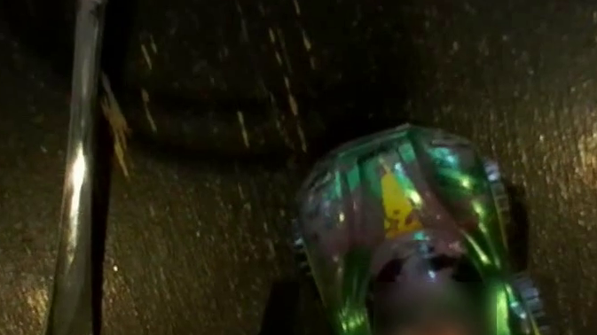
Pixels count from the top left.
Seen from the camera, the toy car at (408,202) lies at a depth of 16 cm.
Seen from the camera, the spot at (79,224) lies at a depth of 20 cm.
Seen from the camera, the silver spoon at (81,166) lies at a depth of 19 cm.
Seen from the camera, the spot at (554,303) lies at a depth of 20 cm.
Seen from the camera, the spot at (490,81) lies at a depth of 19 cm.
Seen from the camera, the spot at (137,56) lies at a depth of 19 cm.
